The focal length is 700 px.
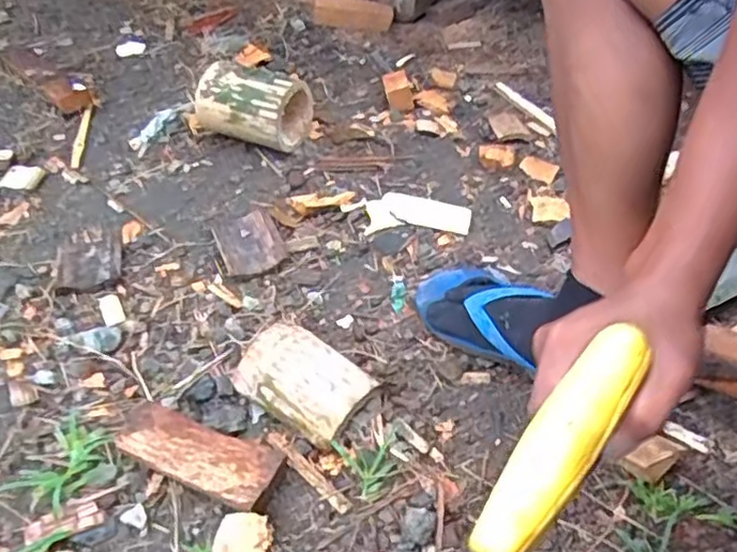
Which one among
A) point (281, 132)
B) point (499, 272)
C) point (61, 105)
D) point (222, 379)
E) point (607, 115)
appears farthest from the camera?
point (61, 105)

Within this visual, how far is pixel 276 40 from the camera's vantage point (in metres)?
1.18

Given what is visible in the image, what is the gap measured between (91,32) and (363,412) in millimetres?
934

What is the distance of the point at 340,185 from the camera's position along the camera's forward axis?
92.3 cm

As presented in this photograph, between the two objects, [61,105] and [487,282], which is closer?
[487,282]

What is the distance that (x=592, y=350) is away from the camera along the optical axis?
36.4 centimetres

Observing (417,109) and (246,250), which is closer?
(246,250)

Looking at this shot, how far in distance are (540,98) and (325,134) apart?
1.153 ft

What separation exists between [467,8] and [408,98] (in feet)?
1.17

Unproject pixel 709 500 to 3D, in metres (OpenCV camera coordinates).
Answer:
(0.298, 0.196, 0.609)

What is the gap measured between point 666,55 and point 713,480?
376 mm

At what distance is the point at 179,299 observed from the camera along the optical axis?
77.9 centimetres

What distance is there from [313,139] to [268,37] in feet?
1.02

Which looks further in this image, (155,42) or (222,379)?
(155,42)

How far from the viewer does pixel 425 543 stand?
59.0 centimetres

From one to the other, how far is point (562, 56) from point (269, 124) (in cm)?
44.7

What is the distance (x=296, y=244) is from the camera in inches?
33.04

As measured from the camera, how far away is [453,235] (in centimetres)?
86.5

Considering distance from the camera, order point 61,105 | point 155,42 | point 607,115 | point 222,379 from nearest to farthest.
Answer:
point 607,115
point 222,379
point 61,105
point 155,42

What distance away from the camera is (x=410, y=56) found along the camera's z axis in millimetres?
1183

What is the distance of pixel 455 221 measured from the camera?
88.3 centimetres

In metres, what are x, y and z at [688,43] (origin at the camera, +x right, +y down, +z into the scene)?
(0.234, -0.171, 0.507)

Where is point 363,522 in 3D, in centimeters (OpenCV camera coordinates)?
(-0.4, 21.4, 60.6)
